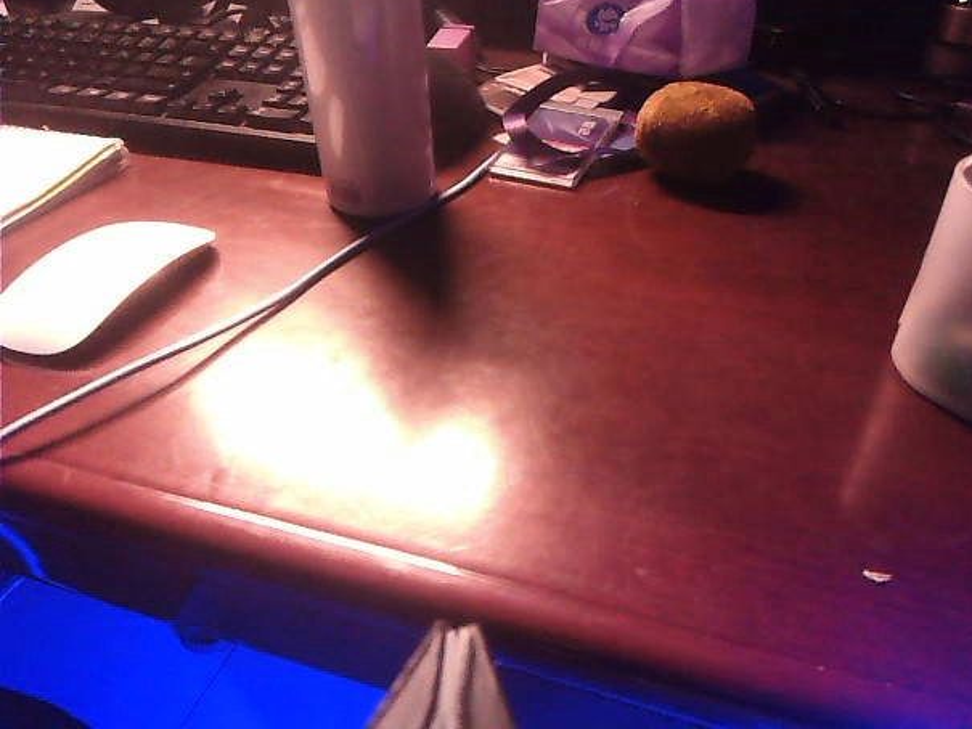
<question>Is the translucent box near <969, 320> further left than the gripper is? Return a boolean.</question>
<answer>False</answer>
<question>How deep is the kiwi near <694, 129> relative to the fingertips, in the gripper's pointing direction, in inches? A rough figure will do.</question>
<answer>14 inches</answer>
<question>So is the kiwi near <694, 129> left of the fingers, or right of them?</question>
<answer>Right</answer>
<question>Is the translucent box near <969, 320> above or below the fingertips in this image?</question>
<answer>Above</answer>
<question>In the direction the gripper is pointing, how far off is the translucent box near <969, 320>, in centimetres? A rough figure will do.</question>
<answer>17 centimetres</answer>
